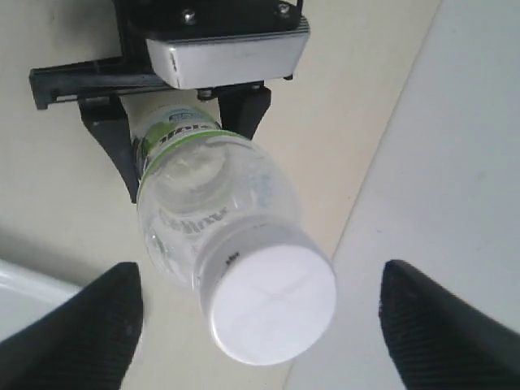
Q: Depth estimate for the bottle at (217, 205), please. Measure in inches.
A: 5.6
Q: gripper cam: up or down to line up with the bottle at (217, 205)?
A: up
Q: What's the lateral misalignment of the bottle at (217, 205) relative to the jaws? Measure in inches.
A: 0.6 to the left
